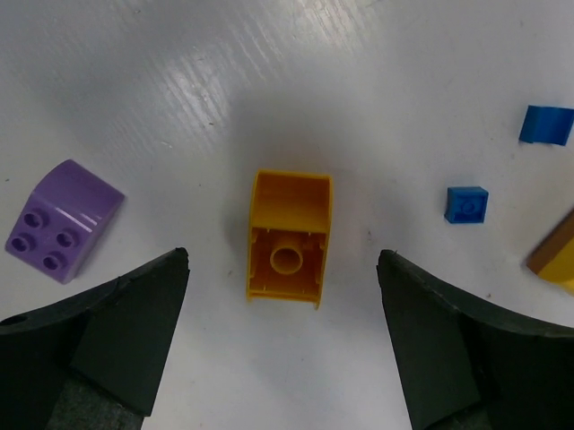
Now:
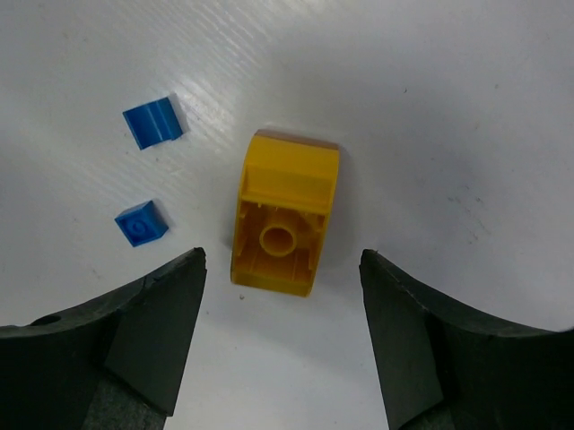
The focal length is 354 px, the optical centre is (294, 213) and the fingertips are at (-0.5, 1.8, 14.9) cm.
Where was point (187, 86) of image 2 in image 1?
out of view
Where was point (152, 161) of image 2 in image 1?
[508, 155]
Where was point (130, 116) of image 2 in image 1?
[530, 111]
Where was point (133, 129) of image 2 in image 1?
[523, 122]
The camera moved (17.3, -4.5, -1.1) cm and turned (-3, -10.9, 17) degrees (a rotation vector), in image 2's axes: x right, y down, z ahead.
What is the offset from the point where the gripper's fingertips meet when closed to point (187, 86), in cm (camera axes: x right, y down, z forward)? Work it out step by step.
In image 1: out of view, so can't triangulate
Depth by eye ~ 13.3 cm
Right of the camera = (x - centre x) * depth / focal length = (187 - 294) * 13.3 / 354 = -4.0 cm
Down from the camera = (y - centre y) * depth / focal length = (86 - 213) * 13.3 / 354 = -4.8 cm
Offset = (right, down, depth) - fingertips = (-4.0, -4.8, 13.3) - (-0.5, 1.8, 14.9) = (-3.5, -6.6, -1.6) cm
If I closed now, would that point be between the fingertips? no
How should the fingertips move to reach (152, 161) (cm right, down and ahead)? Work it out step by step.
In image 1: (508, 155)
Lens distortion: small
With the camera's turn undone = (508, 155) rotated by (3, 10.9, -17) degrees = (581, 45)
Parallax in x = 581 - 152 = 429 px
Pixels from centre = 581 - 294 = 287 px
Depth = (focal length * move right - pixels from centre * move ahead) / parallax = (354 * 17.3 - 287 * (-1.1)) / 429 = (6124.2 - (-315.7)) / 429 = 6439.9 / 429 = 15.0 cm
Right of the camera = (x - centre x) * depth / focal length = (152 - 294) * 15.0 / 354 = -6.0 cm
Down from the camera = (y - centre y) * depth / focal length = (161 - 213) * 15.0 / 354 = -2.2 cm
Offset = (right, down, depth) - fingertips = (-6.0, -2.2, 15.0) - (-0.5, 1.8, 14.9) = (-5.5, -4.0, 0.1) cm
If I closed now, would that point be between the fingertips? no
